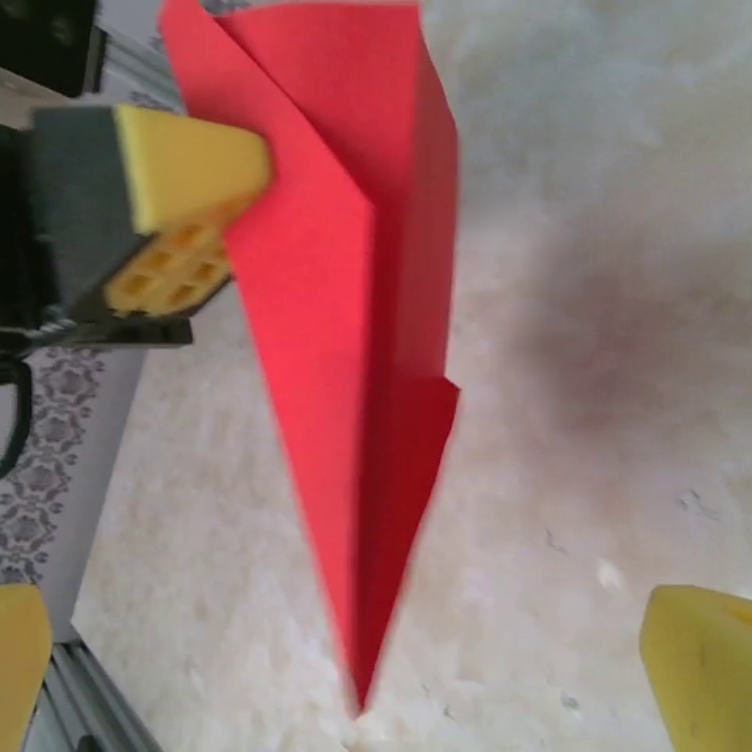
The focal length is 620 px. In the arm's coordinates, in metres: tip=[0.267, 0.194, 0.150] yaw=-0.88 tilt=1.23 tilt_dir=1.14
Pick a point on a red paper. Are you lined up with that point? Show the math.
Red paper: at (340, 254)
Where the gripper would land, going straight down: (746, 680)
Gap right in the picture ~ -0.004 m
Gap up in the picture ~ 0.080 m
Picture right, in the arm's axes = (cos(yaw), sin(yaw)) = (cos(-0.88), sin(-0.88)) = (0.637, -0.771)
Picture up, in the arm's axes = (-sin(yaw), cos(yaw)) = (0.771, 0.637)
Move = gap right * picture right + gap up * picture up = -0.004 * (0.637, -0.771) + 0.080 * (0.771, 0.637) = (0.059, 0.054) m
Goal = tip + move = (0.267, 0.194) + (0.059, 0.054) = (0.326, 0.248) m
Distance to move = sqrt(0.059**2 + 0.054**2) = 0.080 m
Lined up (within 0.02 m)? 0.080 >= 0.02, so no
